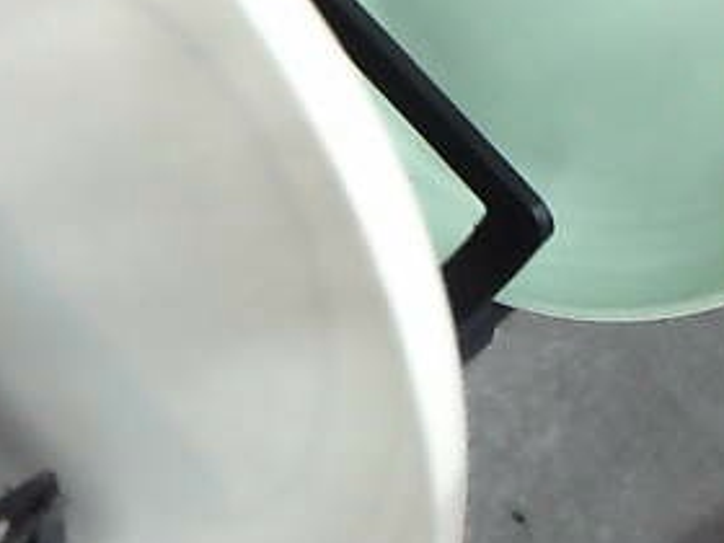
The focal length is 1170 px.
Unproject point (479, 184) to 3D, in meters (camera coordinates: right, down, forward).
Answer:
(0.029, -0.021, 0.283)

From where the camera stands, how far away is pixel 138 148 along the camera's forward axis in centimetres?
22.5

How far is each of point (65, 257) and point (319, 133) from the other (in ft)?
0.374

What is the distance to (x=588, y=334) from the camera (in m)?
0.350

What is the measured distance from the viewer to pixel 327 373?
0.714 ft

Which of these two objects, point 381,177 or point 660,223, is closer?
point 381,177

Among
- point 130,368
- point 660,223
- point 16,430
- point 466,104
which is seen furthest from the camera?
point 466,104

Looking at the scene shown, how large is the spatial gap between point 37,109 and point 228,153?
0.161 feet

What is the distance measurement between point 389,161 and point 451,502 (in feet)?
0.171

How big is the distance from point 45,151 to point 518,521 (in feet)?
0.549

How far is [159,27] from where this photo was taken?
0.682ft

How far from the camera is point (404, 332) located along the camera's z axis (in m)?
0.158

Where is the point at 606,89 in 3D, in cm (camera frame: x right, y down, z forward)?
(6.5, -4.8, 30.6)

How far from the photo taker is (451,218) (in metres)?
0.314

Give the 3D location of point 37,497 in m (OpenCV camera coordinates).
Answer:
(-0.032, 0.023, 0.122)

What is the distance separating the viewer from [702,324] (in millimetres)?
356

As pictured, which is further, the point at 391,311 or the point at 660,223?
the point at 660,223

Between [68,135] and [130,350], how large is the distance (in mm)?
46

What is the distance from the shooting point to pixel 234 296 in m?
0.225

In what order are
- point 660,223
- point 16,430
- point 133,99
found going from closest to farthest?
1. point 133,99
2. point 16,430
3. point 660,223

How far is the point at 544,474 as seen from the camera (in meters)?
0.334

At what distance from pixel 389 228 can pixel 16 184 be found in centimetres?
11.9

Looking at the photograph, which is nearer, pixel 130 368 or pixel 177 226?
pixel 177 226
